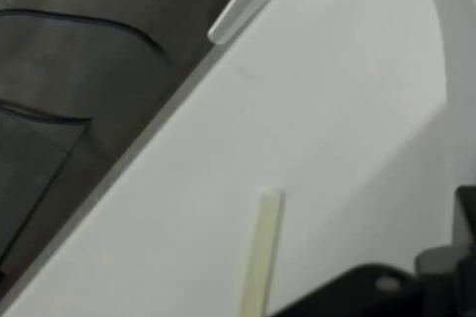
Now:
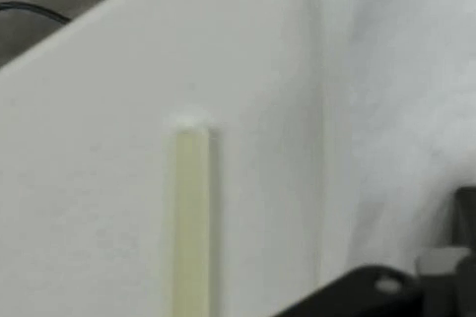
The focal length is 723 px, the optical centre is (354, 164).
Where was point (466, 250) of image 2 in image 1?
on the gripper
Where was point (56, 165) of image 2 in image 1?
[122, 259]
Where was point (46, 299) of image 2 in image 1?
out of view
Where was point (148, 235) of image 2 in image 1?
[178, 276]
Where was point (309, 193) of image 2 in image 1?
[246, 235]
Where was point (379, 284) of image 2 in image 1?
on the gripper
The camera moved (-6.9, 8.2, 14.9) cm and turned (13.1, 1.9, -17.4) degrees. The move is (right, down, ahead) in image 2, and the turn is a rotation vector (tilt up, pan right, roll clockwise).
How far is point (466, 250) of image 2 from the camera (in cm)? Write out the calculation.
In image 1: it moves with the camera, so can't triangulate
Depth by eye ≈ 14.2 cm
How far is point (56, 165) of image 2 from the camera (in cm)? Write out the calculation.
In image 1: (122, 259)
Lens distortion: small
Corrected for the turn = (122, 259) rotated by (-13.1, -1.9, 17.4) degrees = (39, 351)
Parallax in y = 351 − 165 = 186 px
Pixels from centre = 351 − 164 = 187 px
Depth = (focal length × move down − pixels from centre × move ahead) ÷ parallax = (723 × 8.2 − 187 × 14.9) ÷ 186 = (5928.6 − 2786.3) ÷ 186 = 3142.3 ÷ 186 = 16.9 cm
